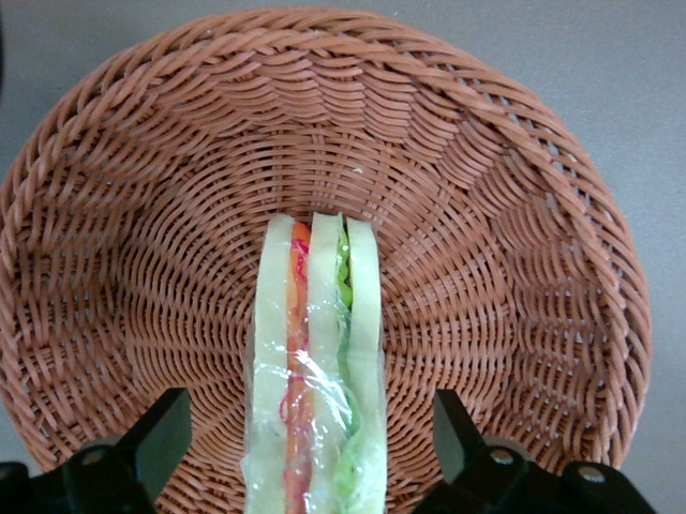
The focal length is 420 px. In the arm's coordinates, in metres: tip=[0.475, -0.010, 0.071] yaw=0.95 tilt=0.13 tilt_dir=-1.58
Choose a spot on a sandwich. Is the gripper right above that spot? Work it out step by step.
Sandwich: pixel (312, 364)
Going straight down, the gripper lands at: (315, 395)
Error right in the image: about 0.000 m
Error up in the image: about 0.015 m
Image right, in the arm's axes = (cos(yaw), sin(yaw)) = (cos(0.95), sin(0.95)) = (0.582, 0.813)
Image up, in the arm's axes = (-sin(yaw), cos(yaw)) = (-0.813, 0.582)
Move = error right * image right + error up * image up = 0.000 * (0.582, 0.813) + 0.015 * (-0.813, 0.582) = (-0.012, 0.009) m
New position = tip + move = (0.475, -0.010) + (-0.012, 0.009) = (0.463, -0.001) m
Distance to move = sqrt((-0.012)^2 + 0.009^2) = 0.015 m
Lined up (within 0.02 m)? 0.015 < 0.02, so yes
